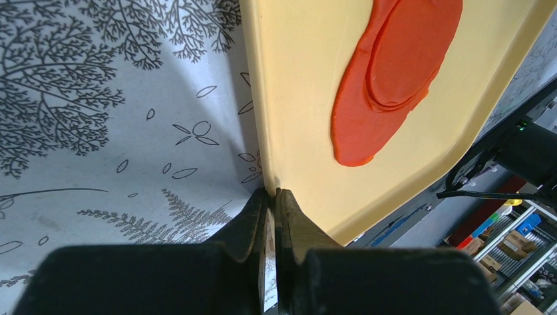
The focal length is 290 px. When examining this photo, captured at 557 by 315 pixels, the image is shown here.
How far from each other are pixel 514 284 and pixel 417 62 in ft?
13.078

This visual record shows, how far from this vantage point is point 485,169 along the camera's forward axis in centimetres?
42.2

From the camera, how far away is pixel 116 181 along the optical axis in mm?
99

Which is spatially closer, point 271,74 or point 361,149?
point 271,74

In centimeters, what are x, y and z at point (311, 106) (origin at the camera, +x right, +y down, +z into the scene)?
(1.5, -2.3, 12.9)

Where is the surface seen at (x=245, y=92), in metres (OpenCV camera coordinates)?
(-0.012, -0.024, 0.107)

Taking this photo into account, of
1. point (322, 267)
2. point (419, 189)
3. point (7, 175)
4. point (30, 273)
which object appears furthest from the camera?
point (419, 189)

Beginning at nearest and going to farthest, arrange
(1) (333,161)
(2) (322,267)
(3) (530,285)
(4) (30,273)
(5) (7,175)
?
(2) (322,267) < (5) (7,175) < (4) (30,273) < (1) (333,161) < (3) (530,285)

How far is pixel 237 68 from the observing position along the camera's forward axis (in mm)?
99

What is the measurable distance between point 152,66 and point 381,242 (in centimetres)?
34.7

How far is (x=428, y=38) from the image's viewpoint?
14.7 cm

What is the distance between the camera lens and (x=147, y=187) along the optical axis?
4.24 inches

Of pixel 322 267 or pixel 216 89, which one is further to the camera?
pixel 216 89

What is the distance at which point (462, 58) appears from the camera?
187mm

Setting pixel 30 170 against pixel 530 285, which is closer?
pixel 30 170

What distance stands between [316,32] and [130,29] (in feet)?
0.207

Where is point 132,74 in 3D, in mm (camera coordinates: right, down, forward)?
(-42, -24, 81)

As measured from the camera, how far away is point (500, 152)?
0.358m

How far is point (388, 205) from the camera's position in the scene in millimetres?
259

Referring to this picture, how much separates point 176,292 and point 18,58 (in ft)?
0.232

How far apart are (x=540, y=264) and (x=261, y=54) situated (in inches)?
164.45

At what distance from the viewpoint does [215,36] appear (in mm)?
88

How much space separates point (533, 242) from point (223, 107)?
13.721ft
